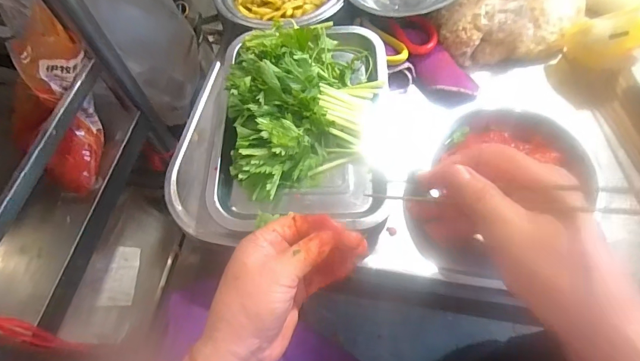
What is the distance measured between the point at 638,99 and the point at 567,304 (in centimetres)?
40.4

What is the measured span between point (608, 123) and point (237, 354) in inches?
18.68

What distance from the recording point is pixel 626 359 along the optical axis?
0.600 ft

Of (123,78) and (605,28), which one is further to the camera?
(123,78)

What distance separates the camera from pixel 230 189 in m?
0.383

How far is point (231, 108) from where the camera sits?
0.365 meters

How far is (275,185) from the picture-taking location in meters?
0.357

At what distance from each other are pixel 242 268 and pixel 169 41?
46.2 centimetres

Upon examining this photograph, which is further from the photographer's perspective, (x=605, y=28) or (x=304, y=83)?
(x=605, y=28)

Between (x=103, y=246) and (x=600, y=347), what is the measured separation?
0.680 metres

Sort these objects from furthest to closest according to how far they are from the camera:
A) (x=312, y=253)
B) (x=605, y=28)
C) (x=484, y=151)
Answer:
(x=605, y=28) → (x=312, y=253) → (x=484, y=151)

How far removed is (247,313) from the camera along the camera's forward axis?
0.817ft

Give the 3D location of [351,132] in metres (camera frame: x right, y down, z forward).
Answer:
(0.032, -0.050, 0.386)

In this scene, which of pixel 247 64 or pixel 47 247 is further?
pixel 47 247

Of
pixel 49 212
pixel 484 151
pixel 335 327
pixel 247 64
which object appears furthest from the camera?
pixel 335 327

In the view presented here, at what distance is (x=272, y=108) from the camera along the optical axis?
1.239ft

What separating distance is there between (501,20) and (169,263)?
0.693 meters

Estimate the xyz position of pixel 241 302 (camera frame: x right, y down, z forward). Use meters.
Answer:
(-0.053, 0.082, 0.252)

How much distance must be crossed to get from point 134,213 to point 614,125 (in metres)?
0.737

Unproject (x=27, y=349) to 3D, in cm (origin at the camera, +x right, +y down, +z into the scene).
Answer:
(-32.6, 18.8, 41.6)

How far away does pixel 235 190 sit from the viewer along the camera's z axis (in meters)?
0.386

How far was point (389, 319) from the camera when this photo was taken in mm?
872

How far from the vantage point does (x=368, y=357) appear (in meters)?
0.841
